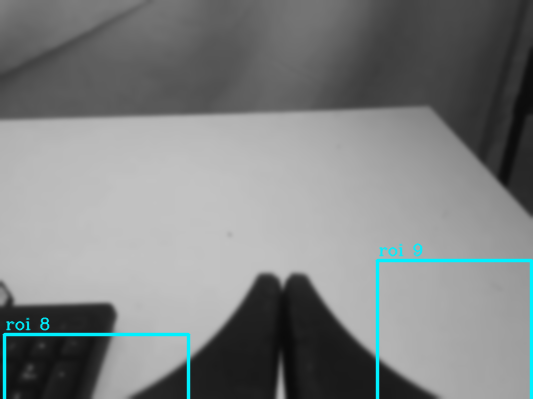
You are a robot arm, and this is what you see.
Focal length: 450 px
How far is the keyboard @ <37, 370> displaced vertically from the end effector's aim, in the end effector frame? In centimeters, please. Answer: 11 centimeters down
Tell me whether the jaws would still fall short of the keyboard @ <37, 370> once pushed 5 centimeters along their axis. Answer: Yes
